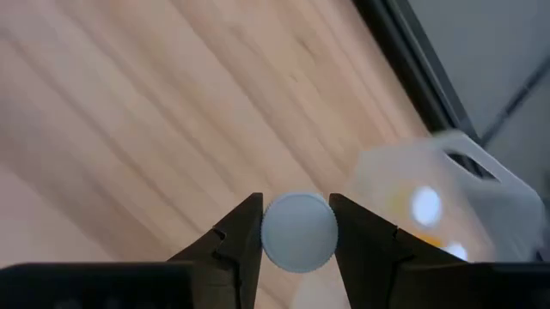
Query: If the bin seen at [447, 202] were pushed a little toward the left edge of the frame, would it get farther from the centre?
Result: No
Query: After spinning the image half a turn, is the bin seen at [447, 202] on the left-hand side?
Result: Yes
